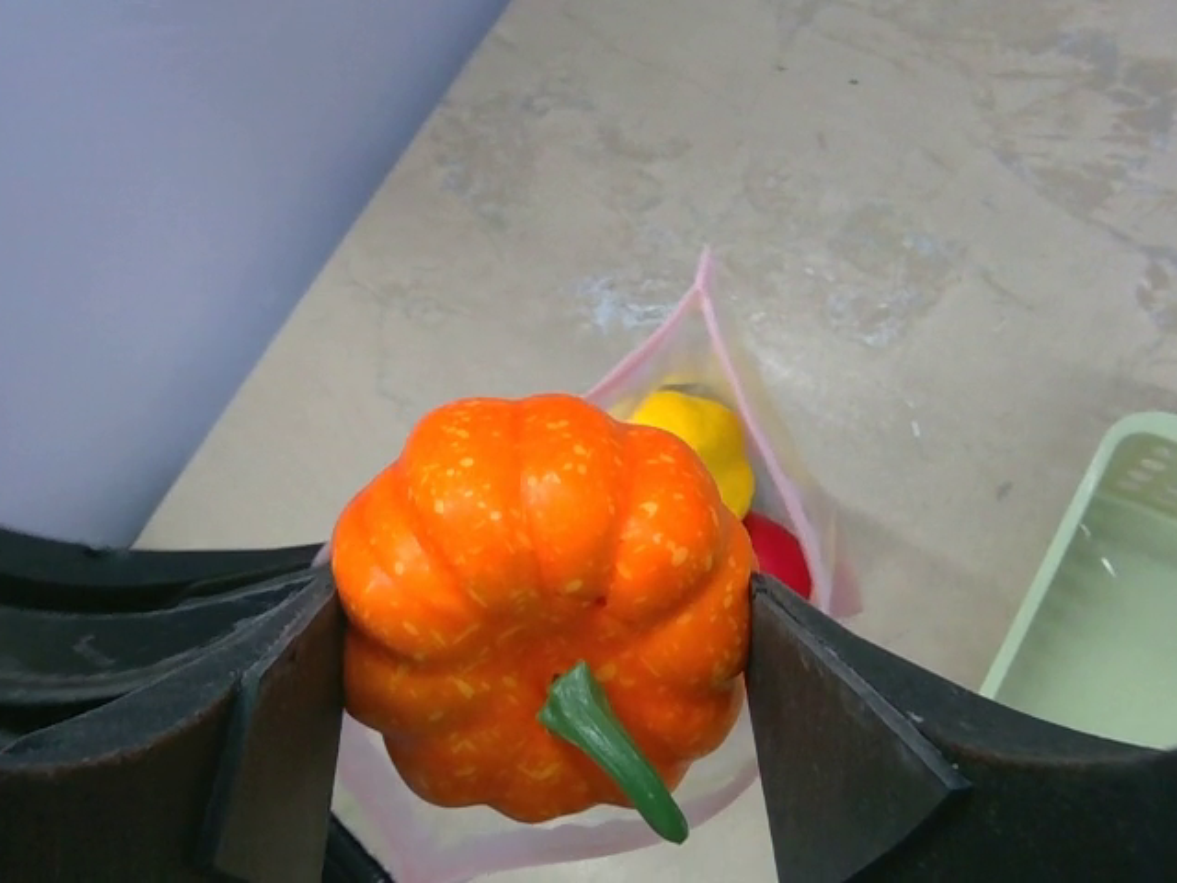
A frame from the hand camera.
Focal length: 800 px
Turning the photo upside down by spinning it 180 degrees, on which side would the pale green basket near column 1166, row 639 appear, left or right?
left
For the orange pumpkin and the yellow pepper near column 705, row 424 to be equally far from the camera by moving only the orange pumpkin, should the orange pumpkin go away from the camera or toward the camera?
away from the camera
In a re-render with exponential distance fog, which would show stronger contrast, the yellow pepper near column 705, row 424 or the orange pumpkin?
the orange pumpkin
